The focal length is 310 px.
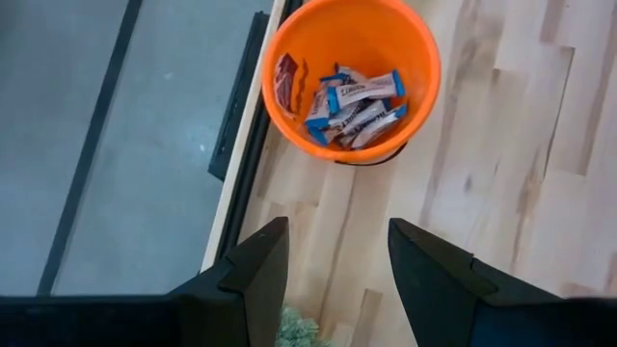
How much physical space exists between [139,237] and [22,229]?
63.5 cm

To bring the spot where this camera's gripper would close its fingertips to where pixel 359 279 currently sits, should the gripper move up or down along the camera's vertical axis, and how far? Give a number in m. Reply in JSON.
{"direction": "down", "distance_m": 0.116}

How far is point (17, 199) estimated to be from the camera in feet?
4.942

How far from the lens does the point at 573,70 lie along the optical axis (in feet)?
1.272

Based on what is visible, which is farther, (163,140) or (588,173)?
(163,140)

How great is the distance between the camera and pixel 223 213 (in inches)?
16.96

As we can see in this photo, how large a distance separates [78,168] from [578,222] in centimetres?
179.5

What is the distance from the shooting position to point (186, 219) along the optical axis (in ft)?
4.431

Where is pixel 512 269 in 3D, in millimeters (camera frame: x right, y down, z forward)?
(248, 115, 382)

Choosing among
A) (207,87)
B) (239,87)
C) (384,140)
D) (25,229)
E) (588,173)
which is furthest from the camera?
(25,229)

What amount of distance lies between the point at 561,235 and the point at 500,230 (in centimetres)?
6.9

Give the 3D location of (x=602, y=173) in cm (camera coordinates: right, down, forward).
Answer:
(35.2, -0.4, 37.4)

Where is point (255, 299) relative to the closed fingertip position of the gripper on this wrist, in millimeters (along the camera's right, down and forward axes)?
(-22, 7, -45)

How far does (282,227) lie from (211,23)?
1547mm

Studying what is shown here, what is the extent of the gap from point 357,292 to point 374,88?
26.0 cm

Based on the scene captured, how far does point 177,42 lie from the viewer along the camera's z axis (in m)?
1.421

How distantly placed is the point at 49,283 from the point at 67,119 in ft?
2.567

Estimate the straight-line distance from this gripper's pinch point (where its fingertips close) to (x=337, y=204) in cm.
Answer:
31.4

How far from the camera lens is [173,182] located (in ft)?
4.509

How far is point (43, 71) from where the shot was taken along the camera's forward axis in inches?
60.20

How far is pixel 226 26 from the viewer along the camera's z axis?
1.388m

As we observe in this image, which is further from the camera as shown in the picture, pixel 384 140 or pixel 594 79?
pixel 594 79

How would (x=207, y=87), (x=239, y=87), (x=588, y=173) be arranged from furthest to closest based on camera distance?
(x=207, y=87)
(x=239, y=87)
(x=588, y=173)

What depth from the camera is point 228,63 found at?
54.01 inches

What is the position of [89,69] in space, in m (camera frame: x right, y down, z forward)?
(-1.071, -0.514, 1.489)

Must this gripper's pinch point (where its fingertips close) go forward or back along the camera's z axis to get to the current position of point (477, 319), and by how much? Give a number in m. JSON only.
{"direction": "back", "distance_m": 0.050}
